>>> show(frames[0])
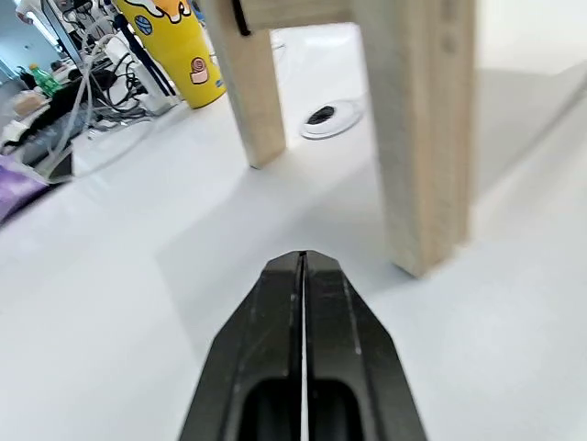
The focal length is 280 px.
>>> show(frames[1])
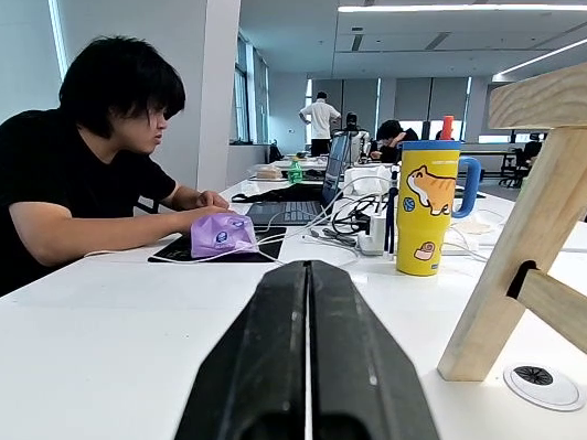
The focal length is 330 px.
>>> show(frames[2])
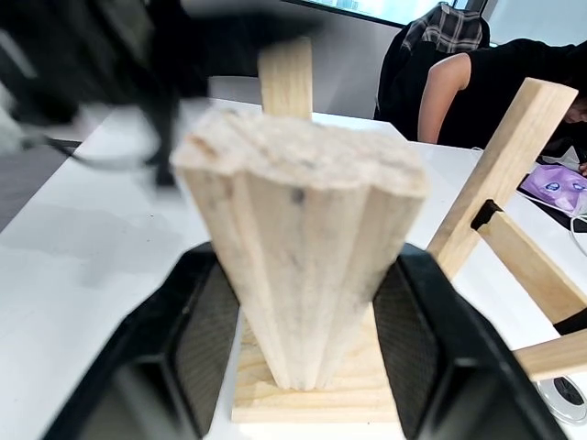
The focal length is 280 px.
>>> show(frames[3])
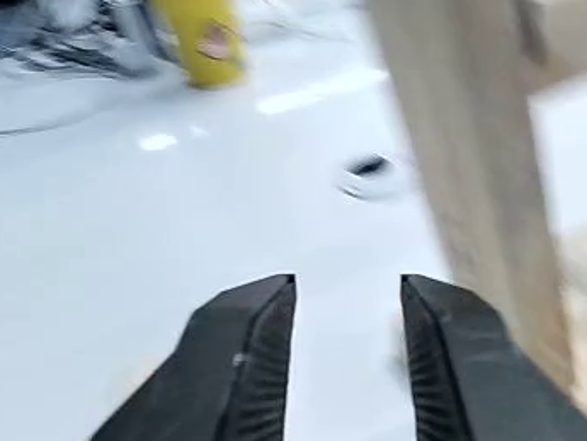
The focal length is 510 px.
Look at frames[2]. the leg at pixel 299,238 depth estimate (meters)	0.063
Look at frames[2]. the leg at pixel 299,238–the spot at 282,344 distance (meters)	0.063
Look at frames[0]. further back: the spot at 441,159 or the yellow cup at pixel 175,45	yellow cup at pixel 175,45
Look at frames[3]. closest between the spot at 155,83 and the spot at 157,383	spot at 157,383
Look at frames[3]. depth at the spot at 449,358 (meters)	0.063
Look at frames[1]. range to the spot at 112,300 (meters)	0.453
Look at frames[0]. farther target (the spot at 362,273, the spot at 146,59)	spot at 146,59
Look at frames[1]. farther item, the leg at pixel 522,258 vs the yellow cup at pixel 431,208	yellow cup
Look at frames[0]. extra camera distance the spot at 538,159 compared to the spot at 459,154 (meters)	0.045
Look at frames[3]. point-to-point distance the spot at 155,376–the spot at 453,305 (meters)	0.043
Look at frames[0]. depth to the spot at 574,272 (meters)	0.109
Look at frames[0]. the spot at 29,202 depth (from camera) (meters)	0.414
